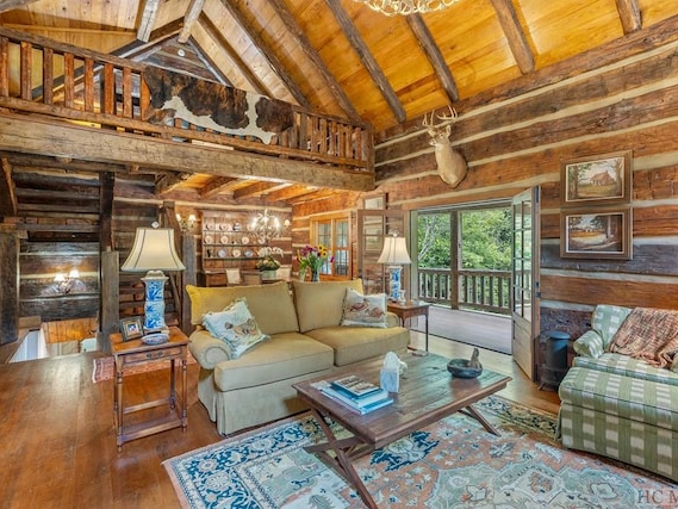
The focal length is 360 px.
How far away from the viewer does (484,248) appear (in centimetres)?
875

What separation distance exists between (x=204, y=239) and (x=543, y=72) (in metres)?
6.94

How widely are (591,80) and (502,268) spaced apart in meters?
4.89

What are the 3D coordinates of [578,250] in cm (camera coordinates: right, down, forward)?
(238, -4, 361)

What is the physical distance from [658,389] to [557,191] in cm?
214

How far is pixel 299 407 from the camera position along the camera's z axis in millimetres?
2972

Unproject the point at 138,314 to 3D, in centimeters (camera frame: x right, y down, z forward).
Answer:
(-374, 111, 660)

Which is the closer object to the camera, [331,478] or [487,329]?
[331,478]

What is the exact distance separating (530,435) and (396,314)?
6.05 feet

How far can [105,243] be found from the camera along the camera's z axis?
623cm

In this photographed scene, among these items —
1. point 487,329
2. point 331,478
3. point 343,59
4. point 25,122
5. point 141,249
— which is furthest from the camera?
point 487,329

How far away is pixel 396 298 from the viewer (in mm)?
4599

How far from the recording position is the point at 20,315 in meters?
6.48

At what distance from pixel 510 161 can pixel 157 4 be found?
4692 mm

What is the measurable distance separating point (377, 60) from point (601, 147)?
2941 mm

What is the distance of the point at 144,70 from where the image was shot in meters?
3.80

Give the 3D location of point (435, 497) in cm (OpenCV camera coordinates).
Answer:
(53, 135, 200)

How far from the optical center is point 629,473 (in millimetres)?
2240

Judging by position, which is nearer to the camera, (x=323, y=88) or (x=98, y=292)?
(x=323, y=88)

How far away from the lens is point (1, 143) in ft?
10.4

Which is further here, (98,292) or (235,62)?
(98,292)

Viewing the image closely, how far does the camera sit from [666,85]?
309 centimetres

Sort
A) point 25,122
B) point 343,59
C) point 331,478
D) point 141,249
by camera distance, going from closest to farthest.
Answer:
point 331,478 → point 141,249 → point 25,122 → point 343,59
